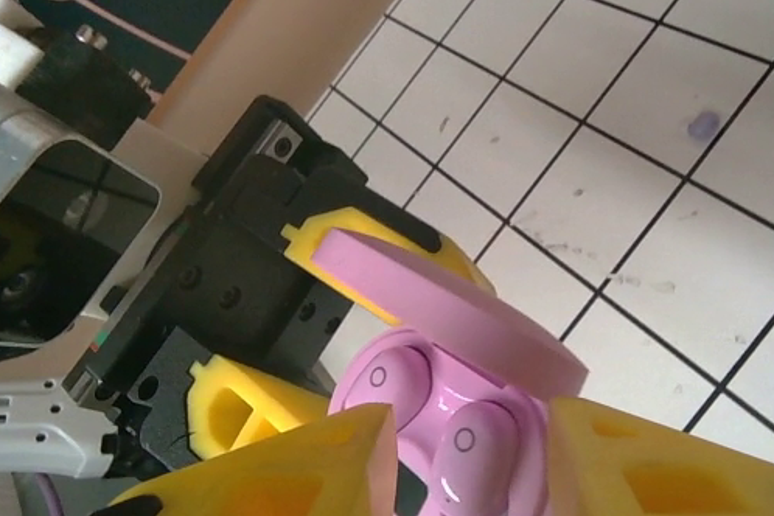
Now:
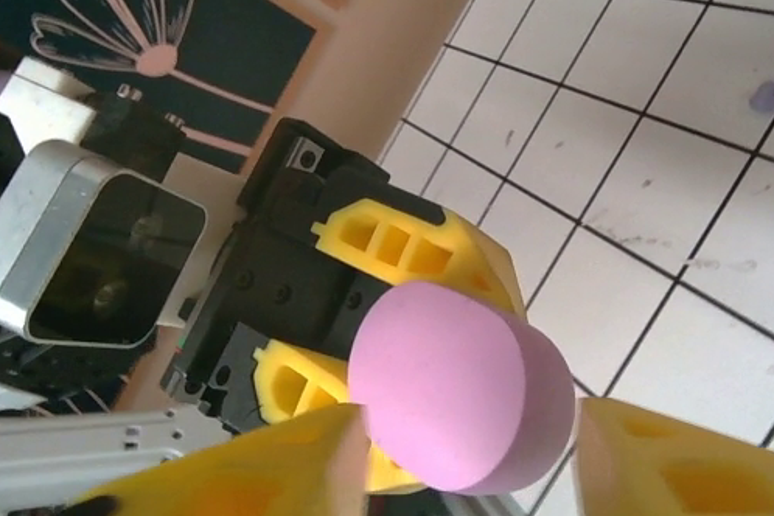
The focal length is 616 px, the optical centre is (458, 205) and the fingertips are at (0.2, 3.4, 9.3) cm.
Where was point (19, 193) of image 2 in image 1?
out of view
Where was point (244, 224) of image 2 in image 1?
[198, 210]
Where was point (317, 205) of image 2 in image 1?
[291, 205]
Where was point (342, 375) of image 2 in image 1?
[297, 403]
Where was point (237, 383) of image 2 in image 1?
[165, 400]
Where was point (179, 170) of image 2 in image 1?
[134, 139]
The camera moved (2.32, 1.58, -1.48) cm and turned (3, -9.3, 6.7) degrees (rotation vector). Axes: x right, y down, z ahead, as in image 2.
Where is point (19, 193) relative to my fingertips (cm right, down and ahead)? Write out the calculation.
Match in image 1: out of view, so can't triangulate
Estimated depth: about 13.3 cm
Right of the camera = (x - centre x) * depth / focal length = (19 - 458) * 13.3 / 616 = -9.5 cm
Down from the camera = (y - centre y) * depth / focal length = (193 - 205) * 13.3 / 616 = -0.3 cm
Offset = (right, down, depth) - fingertips = (-9.5, -0.3, 13.3) - (0.2, 3.4, 9.3) = (-9.7, -3.7, 4.0) cm
Between the fingers? no
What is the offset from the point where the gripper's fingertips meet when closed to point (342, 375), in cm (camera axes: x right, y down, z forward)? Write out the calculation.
Match in image 1: (297, 403)
Lens distortion: small
Corrected for the turn = (297, 403) rotated by (-3, 9.3, -6.7) degrees = (424, 445)
Parallax in x = 424 - 342 = 82 px
Pixels from centre = 424 - 458 = -34 px
Depth = (focal length * move right - pixels from centre * move ahead) / parallax = (616 * 2.32 - (-34) * (-1.48)) / 82 = (1429.12 - 50.32) / 82 = 1378.8 / 82 = 16.8 cm
Right of the camera = (x - centre x) * depth / focal length = (342 - 458) * 16.8 / 616 = -3.2 cm
Down from the camera = (y - centre y) * depth / focal length = (375 - 205) * 16.8 / 616 = 4.6 cm
Offset = (right, down, depth) - fingertips = (-3.2, 4.6, 16.8) - (0.2, 3.4, 9.3) = (-3.4, 1.2, 7.5) cm
Between the fingers? no
